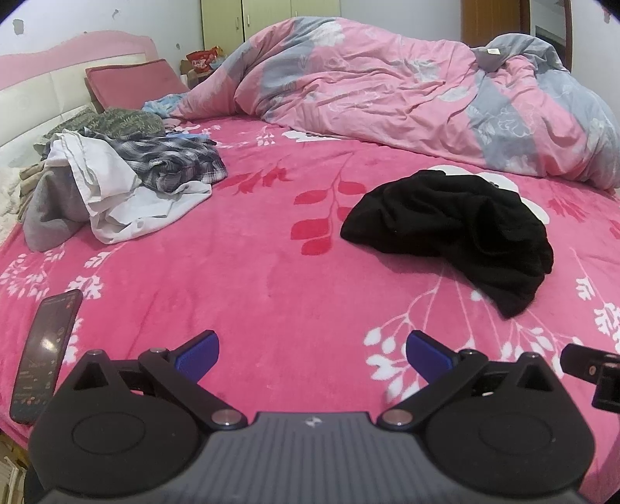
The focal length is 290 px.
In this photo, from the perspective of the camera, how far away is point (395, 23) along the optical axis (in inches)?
64.09

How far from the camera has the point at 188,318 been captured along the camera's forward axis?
225mm

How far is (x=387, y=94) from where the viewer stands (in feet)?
2.005

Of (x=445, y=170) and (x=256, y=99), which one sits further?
(x=256, y=99)

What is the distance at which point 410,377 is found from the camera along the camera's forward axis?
178mm

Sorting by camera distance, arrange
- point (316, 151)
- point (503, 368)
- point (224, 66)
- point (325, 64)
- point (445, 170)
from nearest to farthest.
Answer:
point (503, 368)
point (445, 170)
point (316, 151)
point (325, 64)
point (224, 66)

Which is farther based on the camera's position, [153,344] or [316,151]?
[316,151]

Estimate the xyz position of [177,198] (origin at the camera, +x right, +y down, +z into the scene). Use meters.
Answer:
(-0.206, -0.099, 0.399)

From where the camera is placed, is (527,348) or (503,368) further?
(527,348)

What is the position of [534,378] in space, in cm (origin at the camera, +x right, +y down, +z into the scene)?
(7.1, 3.7, 6.6)

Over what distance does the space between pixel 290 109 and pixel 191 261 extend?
2.065 feet

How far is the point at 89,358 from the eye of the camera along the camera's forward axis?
0.231 ft

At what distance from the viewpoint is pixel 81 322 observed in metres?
0.210

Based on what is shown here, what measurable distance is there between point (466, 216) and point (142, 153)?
501 mm

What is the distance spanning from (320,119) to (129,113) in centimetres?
66.4

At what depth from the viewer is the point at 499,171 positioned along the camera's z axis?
490 mm

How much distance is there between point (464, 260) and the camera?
0.243 m

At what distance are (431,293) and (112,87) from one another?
129.9 cm

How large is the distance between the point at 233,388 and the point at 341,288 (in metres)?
0.125

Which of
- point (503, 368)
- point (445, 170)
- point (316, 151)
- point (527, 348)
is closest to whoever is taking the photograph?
point (503, 368)

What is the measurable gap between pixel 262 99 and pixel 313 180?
0.540 m

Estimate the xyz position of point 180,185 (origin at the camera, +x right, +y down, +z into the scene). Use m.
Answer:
(-0.204, -0.120, 0.403)

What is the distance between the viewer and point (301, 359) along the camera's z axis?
19.5 centimetres
